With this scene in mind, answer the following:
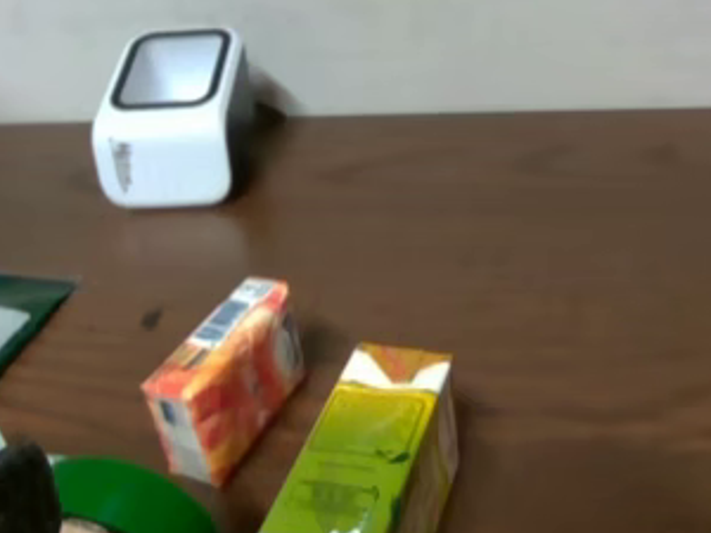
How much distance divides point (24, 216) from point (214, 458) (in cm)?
30.2

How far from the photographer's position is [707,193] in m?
0.460

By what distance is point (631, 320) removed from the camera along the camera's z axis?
369mm

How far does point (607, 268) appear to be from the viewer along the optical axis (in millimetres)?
407

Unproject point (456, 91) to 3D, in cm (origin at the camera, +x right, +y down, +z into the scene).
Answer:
(8.0, -13.7, 59.2)

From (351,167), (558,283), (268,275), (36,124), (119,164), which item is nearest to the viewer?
(558,283)

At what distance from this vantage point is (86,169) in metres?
0.590

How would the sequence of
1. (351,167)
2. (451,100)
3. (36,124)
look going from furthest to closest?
(36,124)
(451,100)
(351,167)

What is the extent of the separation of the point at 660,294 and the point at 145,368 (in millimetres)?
260

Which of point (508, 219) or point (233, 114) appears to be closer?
point (508, 219)

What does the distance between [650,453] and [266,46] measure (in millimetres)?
432

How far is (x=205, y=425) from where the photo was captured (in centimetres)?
30.0

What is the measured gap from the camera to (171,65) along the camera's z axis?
528 millimetres

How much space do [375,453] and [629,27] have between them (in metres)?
0.420

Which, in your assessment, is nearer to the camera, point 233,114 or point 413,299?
point 413,299

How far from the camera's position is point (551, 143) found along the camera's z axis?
54.2 cm

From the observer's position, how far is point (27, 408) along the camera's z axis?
374 mm

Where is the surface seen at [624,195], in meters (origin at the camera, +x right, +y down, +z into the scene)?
(0.170, -0.045, 0.469)

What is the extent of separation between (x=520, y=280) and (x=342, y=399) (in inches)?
6.79

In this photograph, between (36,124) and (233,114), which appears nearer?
(233,114)

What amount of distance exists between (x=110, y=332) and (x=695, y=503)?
29.3 centimetres

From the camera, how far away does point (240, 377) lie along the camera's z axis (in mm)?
312

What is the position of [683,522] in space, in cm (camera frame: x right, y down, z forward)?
(12.0, 9.3, 27.3)
